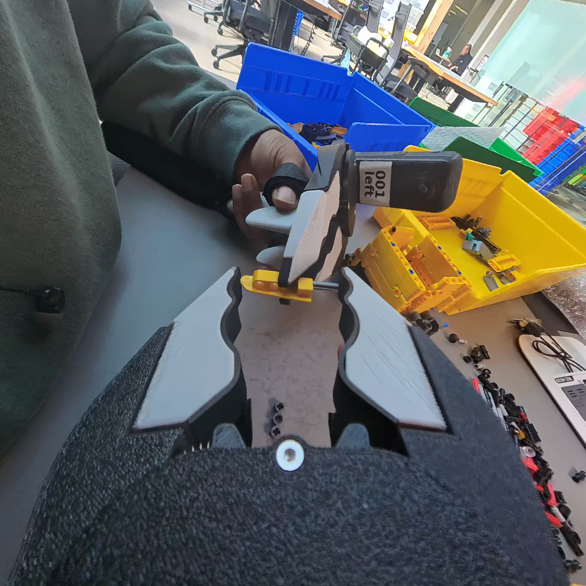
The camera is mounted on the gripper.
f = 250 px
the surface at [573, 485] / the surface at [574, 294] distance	0.325 meters.
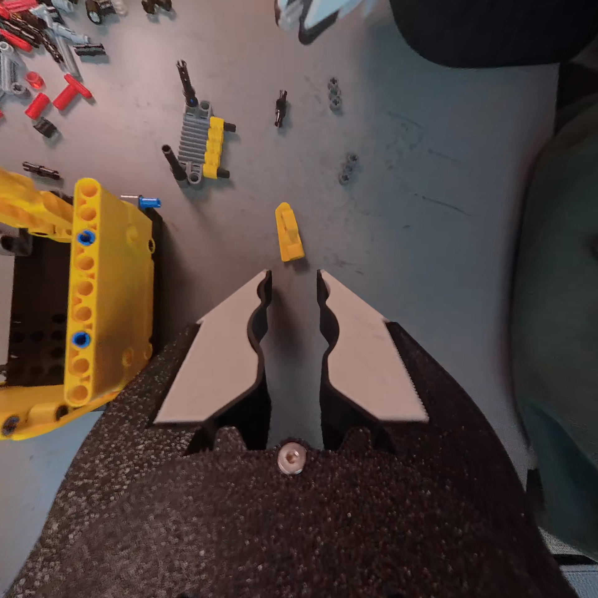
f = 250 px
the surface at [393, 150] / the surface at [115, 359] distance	0.209 meters.
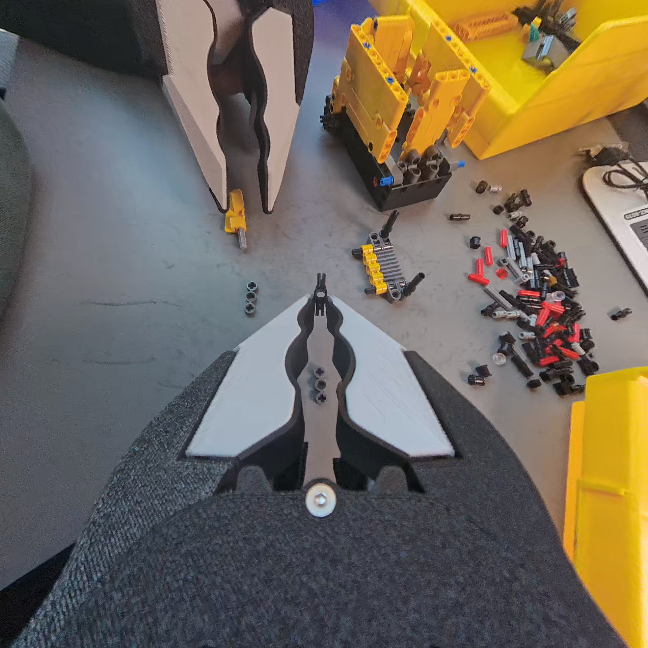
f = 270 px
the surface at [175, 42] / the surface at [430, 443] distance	0.204 meters.
